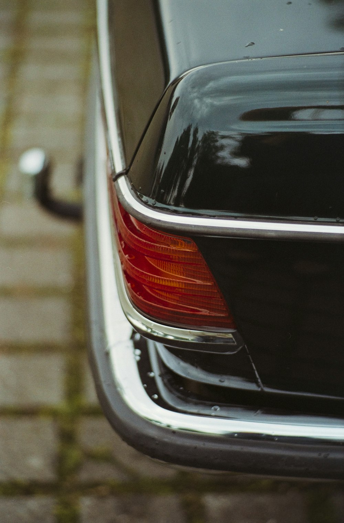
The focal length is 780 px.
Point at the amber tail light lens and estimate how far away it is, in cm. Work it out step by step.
Pixel: (168, 275)
Edge pixels: (111, 187), (224, 327)
Span in pixels = √((224 − 111)² + (327 − 187)²) = 180 px
True span ≈ 25.2 cm
Distance from the camera = focal length × true span / span in pixels = 780 × 25.2 / 180 = 109.2 cm
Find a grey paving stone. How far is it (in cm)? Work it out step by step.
Pixel: (118, 450)
Edge pixels: (80, 429), (172, 477)
Span in pixels = √((172 − 80)² + (477 − 429)²) = 104 px
True span ≈ 19.8 cm
Distance from the camera = focal length × true span / span in pixels = 780 × 19.8 / 104 = 148.5 cm
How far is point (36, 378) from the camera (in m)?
1.582
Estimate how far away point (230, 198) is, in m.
1.002
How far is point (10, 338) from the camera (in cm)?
165.0
